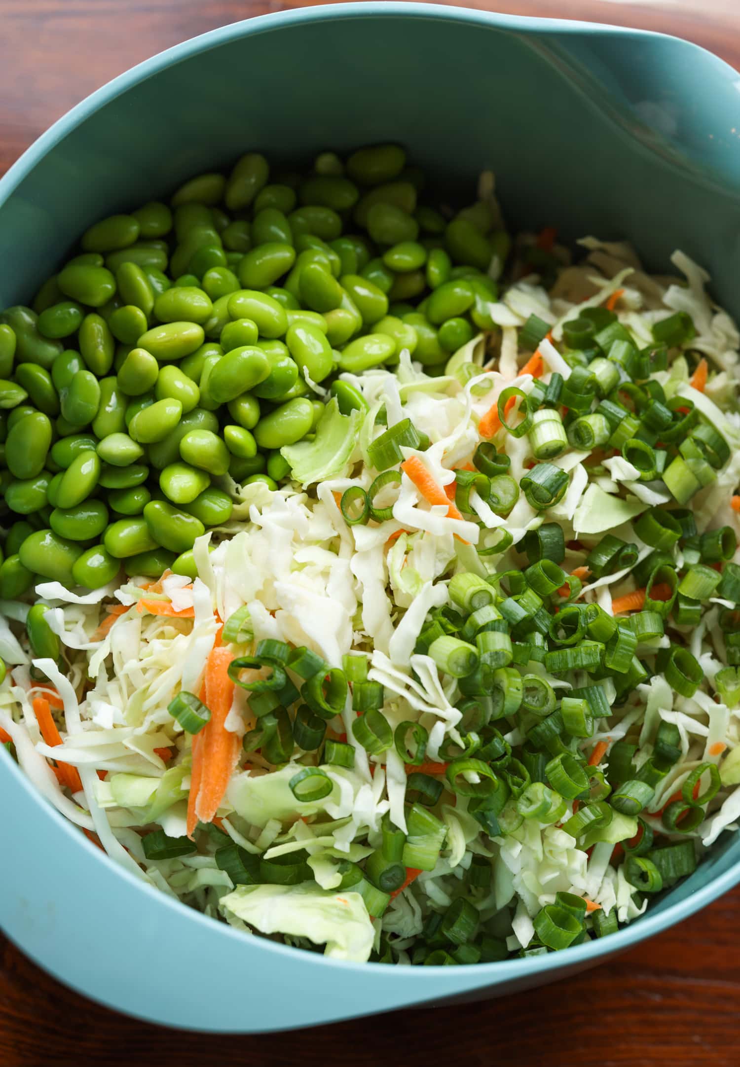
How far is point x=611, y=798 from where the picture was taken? ~0.315 m
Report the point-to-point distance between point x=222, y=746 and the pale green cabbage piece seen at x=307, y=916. ~0.043 m
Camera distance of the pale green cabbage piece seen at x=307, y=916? ~0.282 m
